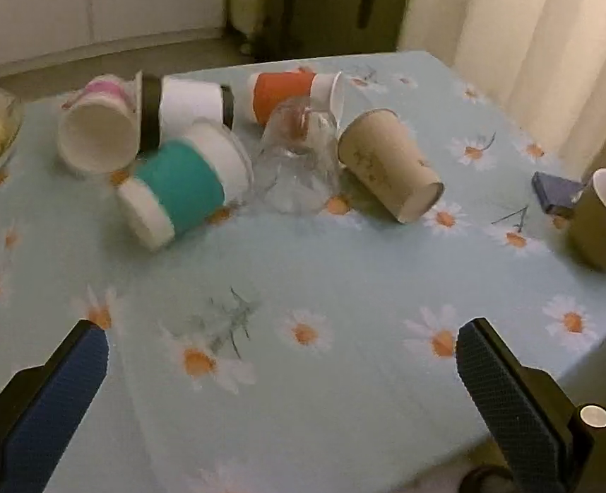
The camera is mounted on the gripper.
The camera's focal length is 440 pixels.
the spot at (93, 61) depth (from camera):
134.3 centimetres.
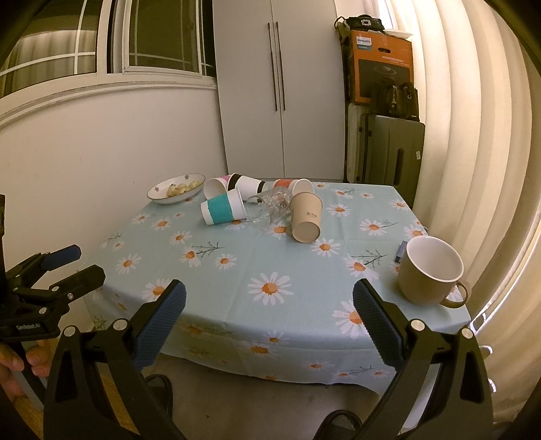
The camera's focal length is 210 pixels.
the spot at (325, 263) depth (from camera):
33.2 centimetres.
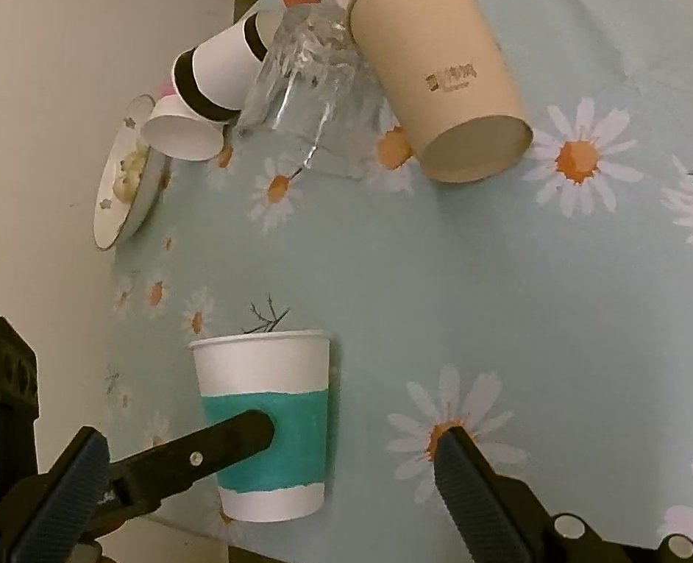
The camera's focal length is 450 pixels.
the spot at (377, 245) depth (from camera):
24.1 centimetres.
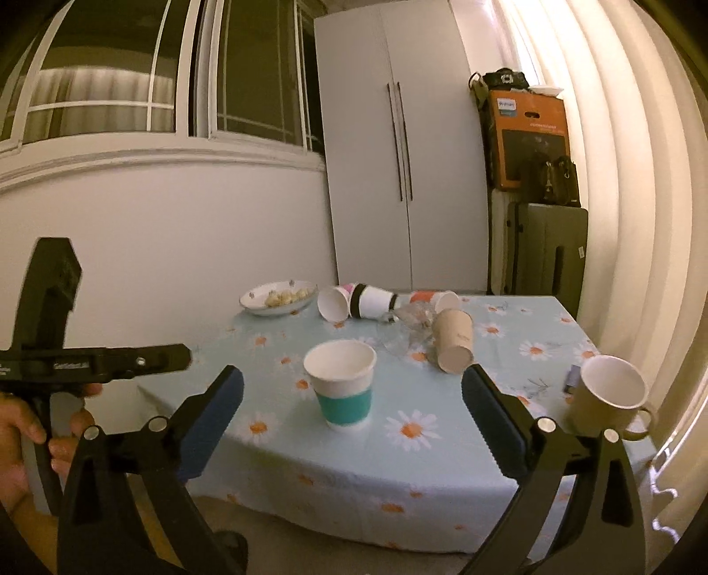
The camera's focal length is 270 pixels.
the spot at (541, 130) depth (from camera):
91.5 centimetres.
